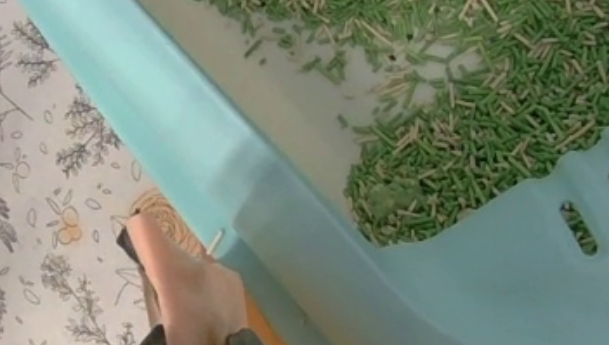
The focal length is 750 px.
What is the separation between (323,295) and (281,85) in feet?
0.457

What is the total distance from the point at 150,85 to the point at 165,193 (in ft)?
0.144

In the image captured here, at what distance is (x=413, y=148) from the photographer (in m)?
0.291

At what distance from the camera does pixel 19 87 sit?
14.19 inches

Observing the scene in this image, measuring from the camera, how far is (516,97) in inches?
11.07

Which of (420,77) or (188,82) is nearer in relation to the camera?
(188,82)

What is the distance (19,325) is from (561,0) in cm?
27.3

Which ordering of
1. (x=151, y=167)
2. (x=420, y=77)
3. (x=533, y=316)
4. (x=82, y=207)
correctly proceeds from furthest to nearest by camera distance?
(x=82, y=207), (x=420, y=77), (x=151, y=167), (x=533, y=316)

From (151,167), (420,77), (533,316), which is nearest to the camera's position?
(533,316)

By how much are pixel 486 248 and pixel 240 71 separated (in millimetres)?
157

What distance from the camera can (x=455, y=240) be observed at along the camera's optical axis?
203 millimetres

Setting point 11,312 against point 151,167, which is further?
point 11,312

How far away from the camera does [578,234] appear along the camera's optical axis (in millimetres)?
188

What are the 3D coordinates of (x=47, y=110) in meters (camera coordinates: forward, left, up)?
(0.355, 0.124, 0.030)

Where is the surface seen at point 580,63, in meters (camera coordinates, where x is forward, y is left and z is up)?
(0.276, -0.093, 0.037)

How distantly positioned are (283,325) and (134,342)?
145 millimetres

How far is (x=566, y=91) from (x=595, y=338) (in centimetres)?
12.2

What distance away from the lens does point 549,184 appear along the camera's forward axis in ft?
0.653

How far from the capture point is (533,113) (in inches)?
10.95

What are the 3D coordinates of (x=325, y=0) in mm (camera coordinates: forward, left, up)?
(307, -7, 67)

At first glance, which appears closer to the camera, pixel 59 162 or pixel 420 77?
pixel 420 77

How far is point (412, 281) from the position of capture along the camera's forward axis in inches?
7.50

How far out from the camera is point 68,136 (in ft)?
1.147
